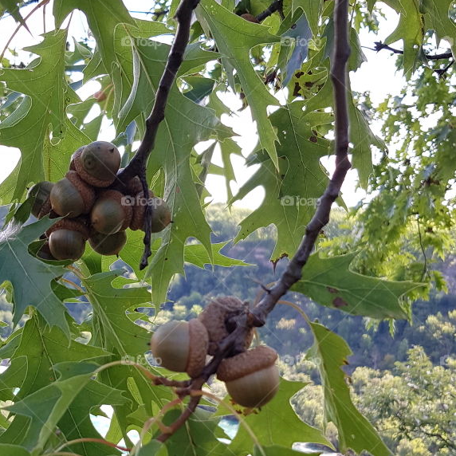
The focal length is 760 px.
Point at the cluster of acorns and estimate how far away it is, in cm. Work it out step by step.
Location: (94, 205)
Endpoints: (37, 218), (151, 193)
Apparent size = √((151 - 37)² + (218 - 193)²) = 117 px
Real size ≈ 5.8 cm
Distance = focal length · real size / apparent size = 760 · 5.8 / 117 = 37.7 cm
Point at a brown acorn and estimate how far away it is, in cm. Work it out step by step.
Location: (180, 346)
Endpoints: (151, 338), (205, 354)
Apparent size = √((205 - 151)² + (354 - 338)²) = 56 px
Real size ≈ 2.1 cm
Distance = focal length · real size / apparent size = 760 · 2.1 / 56 = 28.5 cm
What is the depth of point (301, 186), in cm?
50.6
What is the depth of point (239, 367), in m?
0.285
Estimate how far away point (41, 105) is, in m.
0.447
